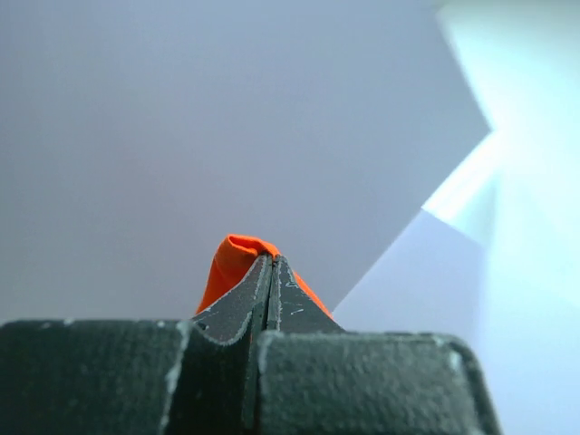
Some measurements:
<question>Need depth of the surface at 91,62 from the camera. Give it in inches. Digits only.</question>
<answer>24.4</answer>
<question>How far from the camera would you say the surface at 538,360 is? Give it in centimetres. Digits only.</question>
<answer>76.5</answer>
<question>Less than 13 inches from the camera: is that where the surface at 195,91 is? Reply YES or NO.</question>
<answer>NO</answer>
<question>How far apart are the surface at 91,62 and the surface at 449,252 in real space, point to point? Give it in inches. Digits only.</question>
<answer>38.3</answer>
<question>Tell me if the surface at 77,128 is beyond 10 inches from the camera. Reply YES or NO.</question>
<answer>YES</answer>
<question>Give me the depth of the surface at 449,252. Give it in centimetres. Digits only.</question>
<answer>101.2</answer>
